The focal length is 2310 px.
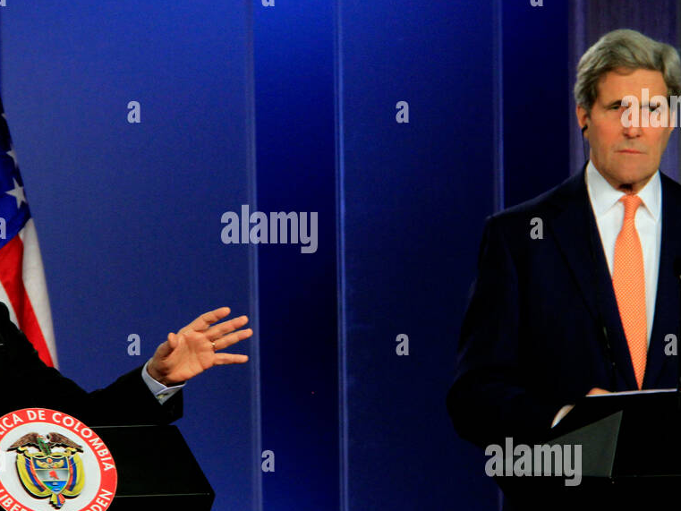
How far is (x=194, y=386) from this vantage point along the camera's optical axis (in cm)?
908

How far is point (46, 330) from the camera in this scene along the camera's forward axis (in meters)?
8.03

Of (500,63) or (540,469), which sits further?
(500,63)

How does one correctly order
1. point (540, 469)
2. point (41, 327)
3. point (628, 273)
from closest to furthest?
point (540, 469) → point (628, 273) → point (41, 327)

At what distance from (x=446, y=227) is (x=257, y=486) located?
4.11 ft

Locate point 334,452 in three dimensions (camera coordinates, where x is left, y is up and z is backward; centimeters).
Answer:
(2, -77, -898)

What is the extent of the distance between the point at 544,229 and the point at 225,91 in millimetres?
3212

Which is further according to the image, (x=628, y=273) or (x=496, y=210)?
(x=496, y=210)

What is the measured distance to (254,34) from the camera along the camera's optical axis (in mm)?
9102

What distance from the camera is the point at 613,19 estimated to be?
864cm

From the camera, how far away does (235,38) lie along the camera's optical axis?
9.11 meters

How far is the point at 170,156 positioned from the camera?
9119mm

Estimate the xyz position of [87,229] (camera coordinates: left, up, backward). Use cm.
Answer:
(100, 10, -910)

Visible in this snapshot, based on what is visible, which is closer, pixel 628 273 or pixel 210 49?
pixel 628 273

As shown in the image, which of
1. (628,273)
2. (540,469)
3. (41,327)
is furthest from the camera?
(41,327)

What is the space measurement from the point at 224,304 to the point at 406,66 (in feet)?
3.85

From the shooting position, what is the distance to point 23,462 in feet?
12.8

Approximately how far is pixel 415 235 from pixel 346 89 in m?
0.63

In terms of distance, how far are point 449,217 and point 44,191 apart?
160cm

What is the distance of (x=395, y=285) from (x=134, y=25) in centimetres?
146

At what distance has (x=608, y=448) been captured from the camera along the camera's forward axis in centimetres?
421

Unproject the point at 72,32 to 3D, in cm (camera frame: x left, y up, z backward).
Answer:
(106, 88, -910)

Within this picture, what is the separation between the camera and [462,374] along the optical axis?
5.90 meters
